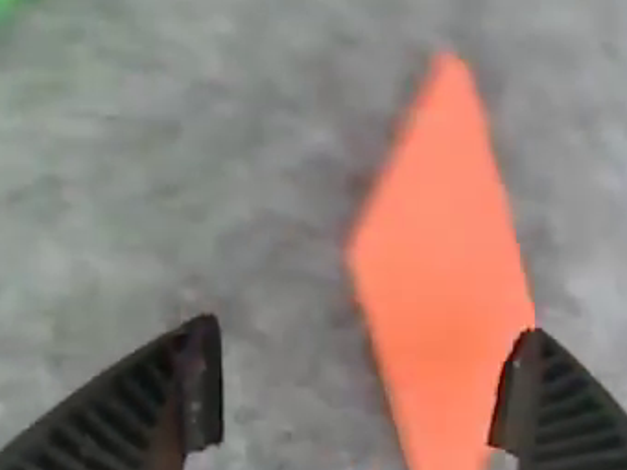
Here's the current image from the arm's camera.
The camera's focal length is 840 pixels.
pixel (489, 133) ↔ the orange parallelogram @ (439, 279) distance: 2.5 centimetres
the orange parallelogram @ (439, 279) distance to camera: 14.1 centimetres
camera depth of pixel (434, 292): 14.2 centimetres
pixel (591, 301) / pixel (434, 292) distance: 2.8 centimetres
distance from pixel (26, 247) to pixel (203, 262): 2.8 centimetres
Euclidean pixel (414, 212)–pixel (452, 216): 0.7 centimetres
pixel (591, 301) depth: 14.7 centimetres
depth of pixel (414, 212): 13.9 centimetres
